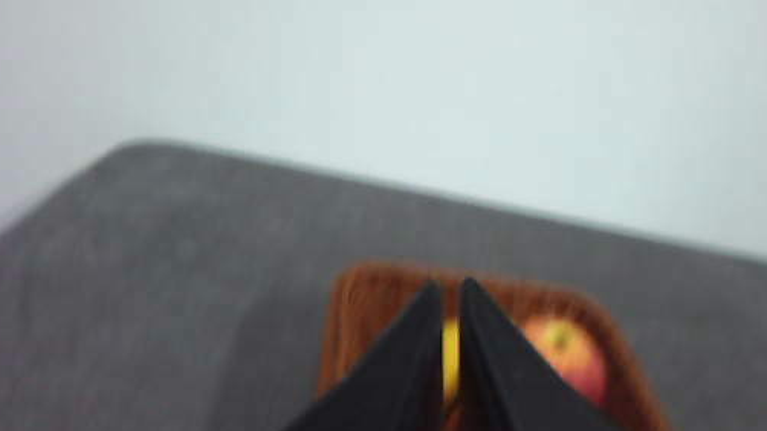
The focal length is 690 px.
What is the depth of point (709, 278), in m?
0.744
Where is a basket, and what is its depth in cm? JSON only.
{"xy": [365, 324], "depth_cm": 45.2}
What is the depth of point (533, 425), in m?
0.077
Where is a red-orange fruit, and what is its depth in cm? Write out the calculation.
Location: (570, 359)
Edge pixels: (538, 315), (606, 389)
Apparent size = sqrt((606 - 538)**2 + (389 - 315)**2) = 100 px
Actual size ~ 5.8 cm
Depth = focal length * actual size / apparent size = 690 * 5.8 / 100 = 40.0 cm
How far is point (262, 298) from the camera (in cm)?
52.3
